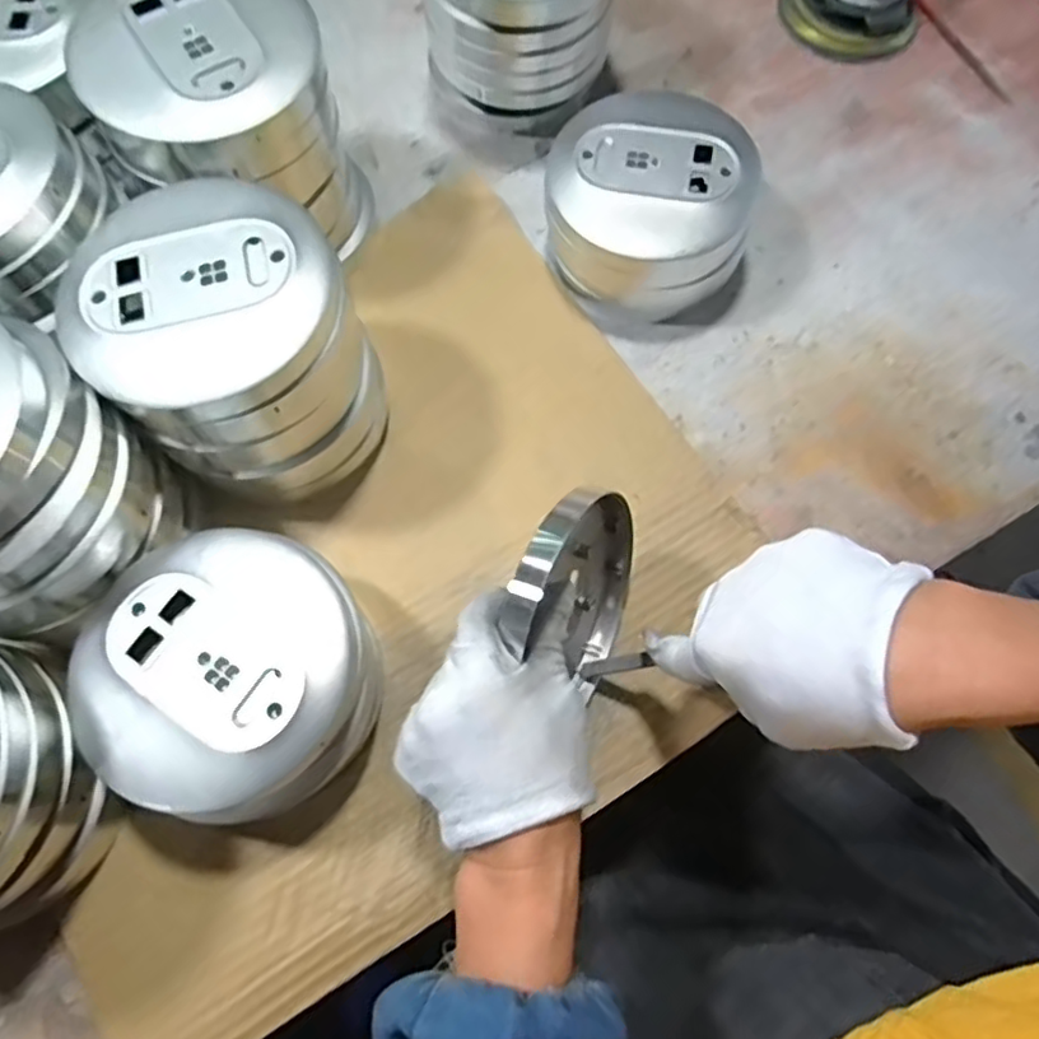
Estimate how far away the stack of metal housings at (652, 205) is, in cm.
50.2
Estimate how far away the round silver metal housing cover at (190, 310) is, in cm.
37.8
